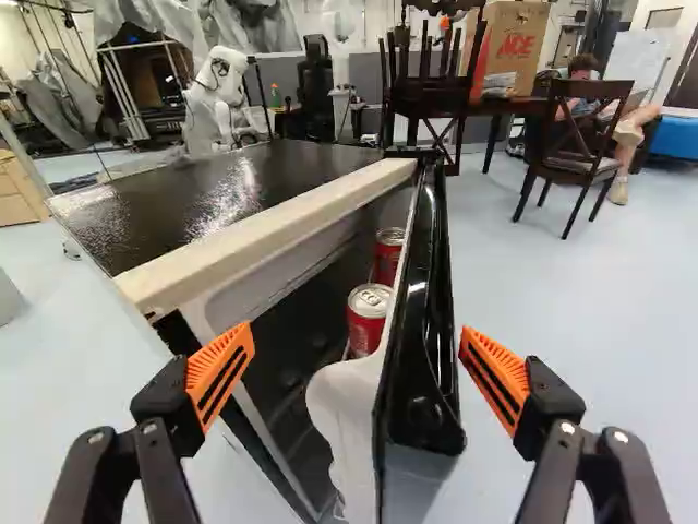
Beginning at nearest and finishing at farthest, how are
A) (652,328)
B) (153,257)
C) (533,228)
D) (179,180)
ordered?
1. (153,257)
2. (179,180)
3. (652,328)
4. (533,228)

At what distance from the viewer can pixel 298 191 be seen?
337mm

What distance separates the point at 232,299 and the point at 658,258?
2334 mm

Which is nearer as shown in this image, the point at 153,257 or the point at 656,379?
the point at 153,257

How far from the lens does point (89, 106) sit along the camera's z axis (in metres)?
5.553

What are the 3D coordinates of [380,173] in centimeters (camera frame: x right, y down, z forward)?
(2.9, -15.0, 38.6)

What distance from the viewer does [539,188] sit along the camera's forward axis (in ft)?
8.280

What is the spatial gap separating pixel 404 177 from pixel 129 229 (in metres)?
0.373

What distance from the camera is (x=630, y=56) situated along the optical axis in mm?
4568

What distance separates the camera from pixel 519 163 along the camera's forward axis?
3.278 meters

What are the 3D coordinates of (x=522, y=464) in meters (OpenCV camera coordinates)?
(0.482, 0.568, 0.763)

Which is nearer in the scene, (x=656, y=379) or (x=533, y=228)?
(x=656, y=379)

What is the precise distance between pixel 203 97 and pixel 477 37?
1926 millimetres

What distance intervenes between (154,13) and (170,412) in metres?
5.639

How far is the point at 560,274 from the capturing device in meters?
1.462

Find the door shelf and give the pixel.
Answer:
[345,409]

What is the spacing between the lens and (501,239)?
178.6 centimetres

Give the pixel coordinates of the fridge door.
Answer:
(421, 382)

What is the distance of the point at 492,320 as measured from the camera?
1207 millimetres
